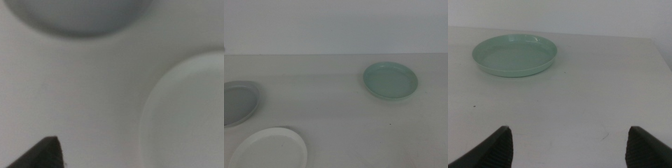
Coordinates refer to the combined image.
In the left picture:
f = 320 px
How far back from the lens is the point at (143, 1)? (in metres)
That's 0.384 metres.
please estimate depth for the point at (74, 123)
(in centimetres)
Its depth is about 34.3 centimetres.
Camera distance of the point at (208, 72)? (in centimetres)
That's 35.3 centimetres.
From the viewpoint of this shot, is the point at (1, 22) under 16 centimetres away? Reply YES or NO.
NO
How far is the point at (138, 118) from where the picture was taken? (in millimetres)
Depth: 341 millimetres.
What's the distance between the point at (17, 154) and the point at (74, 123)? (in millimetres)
Just about 63 millimetres.
